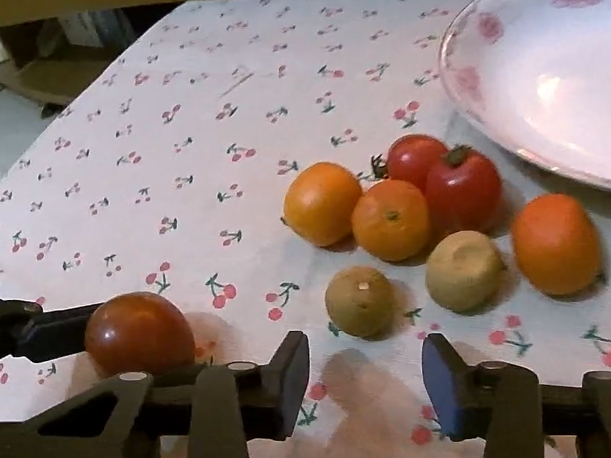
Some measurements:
Question: teleop here, will the brownish-green fruit fit between the pads at 6cm open? Answer yes or no.
Answer: Yes

Question: Tell me the distance from the viewpoint to the brownish-green fruit. Report lengths in cm. Leave out the unit.
Answer: 17.0

